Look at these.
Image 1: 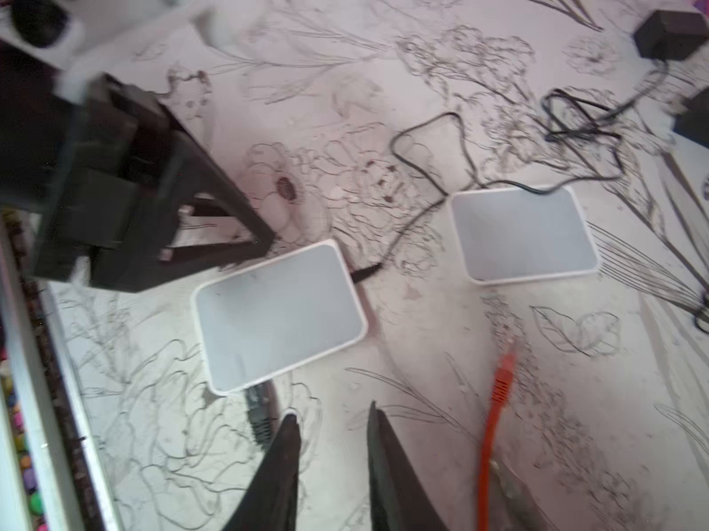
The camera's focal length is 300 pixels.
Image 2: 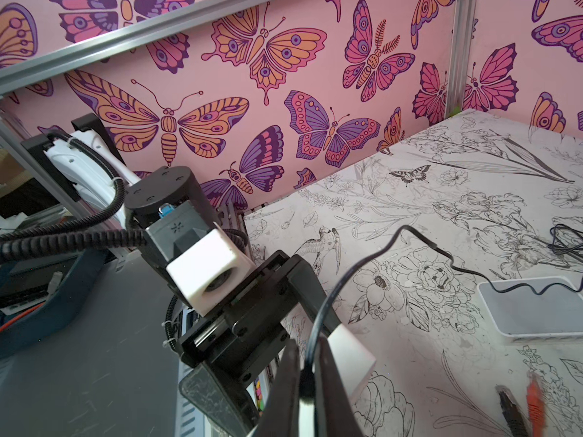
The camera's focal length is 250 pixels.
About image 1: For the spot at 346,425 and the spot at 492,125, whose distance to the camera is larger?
The spot at 492,125, I'd say.
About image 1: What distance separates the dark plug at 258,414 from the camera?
Close to 184 mm.
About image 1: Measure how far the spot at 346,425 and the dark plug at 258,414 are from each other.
Roughly 57 mm.
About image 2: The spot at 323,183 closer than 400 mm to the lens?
No
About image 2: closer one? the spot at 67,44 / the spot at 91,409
That's the spot at 91,409.
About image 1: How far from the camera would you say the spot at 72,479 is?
Close to 174 mm.
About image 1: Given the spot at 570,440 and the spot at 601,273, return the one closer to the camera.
The spot at 570,440 is the nearer one.
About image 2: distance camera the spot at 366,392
That's 296 mm.
